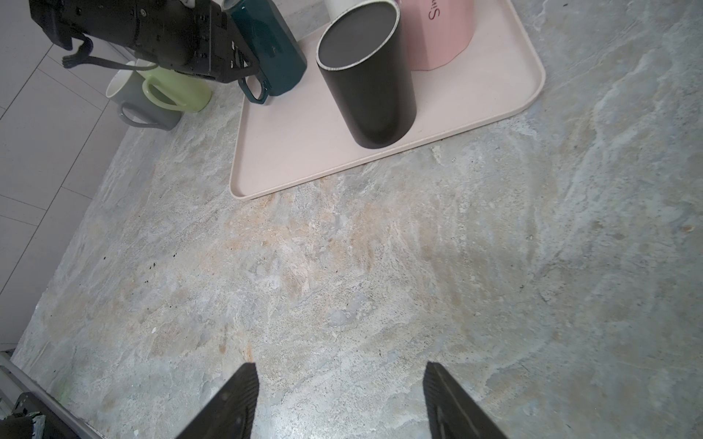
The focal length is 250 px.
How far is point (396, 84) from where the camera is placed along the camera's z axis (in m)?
0.23

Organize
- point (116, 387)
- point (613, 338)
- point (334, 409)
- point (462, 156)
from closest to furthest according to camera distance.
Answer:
point (613, 338) → point (334, 409) → point (462, 156) → point (116, 387)

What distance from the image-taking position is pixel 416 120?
0.28m

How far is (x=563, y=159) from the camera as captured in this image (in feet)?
0.69

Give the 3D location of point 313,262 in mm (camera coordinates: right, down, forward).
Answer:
(-30, 32, 278)

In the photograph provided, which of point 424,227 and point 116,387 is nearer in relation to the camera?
point 424,227

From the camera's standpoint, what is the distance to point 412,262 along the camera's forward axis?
23.3cm

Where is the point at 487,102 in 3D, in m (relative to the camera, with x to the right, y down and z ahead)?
(0.151, -0.124, 0.252)

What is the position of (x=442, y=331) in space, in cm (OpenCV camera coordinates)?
(8.5, 7.7, 20.4)

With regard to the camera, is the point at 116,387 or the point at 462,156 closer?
the point at 462,156

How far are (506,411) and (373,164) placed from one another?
0.24m

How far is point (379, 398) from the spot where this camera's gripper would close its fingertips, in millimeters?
140

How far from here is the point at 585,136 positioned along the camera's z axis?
209 millimetres

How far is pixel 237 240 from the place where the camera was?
341 millimetres

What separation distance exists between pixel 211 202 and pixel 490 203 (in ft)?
1.26

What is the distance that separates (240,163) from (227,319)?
22.4 centimetres

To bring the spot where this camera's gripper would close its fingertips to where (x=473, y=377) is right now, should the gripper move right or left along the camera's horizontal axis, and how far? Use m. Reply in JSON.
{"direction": "right", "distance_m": 0.100}

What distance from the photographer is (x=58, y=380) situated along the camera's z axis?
1.342ft

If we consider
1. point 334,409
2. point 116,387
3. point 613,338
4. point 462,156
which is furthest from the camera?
point 116,387

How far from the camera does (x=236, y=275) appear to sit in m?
0.32

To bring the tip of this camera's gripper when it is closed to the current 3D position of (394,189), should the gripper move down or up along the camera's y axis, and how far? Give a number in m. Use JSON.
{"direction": "up", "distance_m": 0.094}

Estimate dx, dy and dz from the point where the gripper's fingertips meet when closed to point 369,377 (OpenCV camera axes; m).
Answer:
(0.025, 0.068, 0.120)

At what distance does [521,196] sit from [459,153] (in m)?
0.07

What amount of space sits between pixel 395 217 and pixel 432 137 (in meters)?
0.09

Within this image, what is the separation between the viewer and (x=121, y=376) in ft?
1.14

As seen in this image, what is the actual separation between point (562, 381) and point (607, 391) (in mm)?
22
